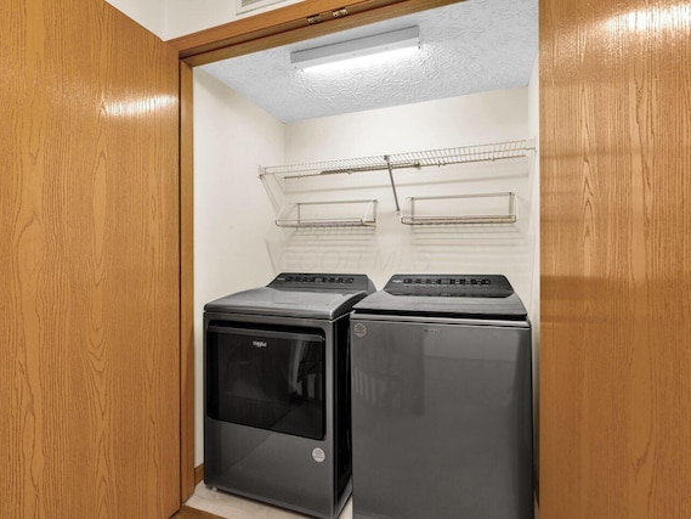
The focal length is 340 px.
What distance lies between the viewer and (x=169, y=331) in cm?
157

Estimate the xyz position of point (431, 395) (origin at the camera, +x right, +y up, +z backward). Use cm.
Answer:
(36, -57, -140)

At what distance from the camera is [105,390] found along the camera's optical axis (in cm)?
126

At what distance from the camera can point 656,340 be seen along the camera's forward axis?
17.1 inches

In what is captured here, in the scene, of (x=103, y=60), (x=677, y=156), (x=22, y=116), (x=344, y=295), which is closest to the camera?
(x=677, y=156)

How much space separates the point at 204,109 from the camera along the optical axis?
1.84 m

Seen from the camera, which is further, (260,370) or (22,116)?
(260,370)

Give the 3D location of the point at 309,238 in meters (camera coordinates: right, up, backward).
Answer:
(-0.27, 0.16, -2.56)

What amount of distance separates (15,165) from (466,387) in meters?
1.70

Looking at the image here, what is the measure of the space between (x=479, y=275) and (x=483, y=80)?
1160 mm

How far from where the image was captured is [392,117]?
2352 millimetres

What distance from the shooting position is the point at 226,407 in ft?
5.65

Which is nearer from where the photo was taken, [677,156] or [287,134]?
[677,156]

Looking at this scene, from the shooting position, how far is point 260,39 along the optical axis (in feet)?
4.89

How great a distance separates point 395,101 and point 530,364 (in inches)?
71.2

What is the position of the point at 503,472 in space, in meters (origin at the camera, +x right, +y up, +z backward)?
(0.63, -0.84, -1.31)

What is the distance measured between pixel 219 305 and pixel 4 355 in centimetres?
81

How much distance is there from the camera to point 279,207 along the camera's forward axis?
260 cm

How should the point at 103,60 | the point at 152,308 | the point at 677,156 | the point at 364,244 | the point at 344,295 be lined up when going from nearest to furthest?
1. the point at 677,156
2. the point at 103,60
3. the point at 152,308
4. the point at 344,295
5. the point at 364,244

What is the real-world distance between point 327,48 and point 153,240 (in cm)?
126

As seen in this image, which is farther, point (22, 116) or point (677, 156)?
point (22, 116)

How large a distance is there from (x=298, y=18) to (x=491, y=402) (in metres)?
1.74

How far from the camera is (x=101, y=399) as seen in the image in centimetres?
124
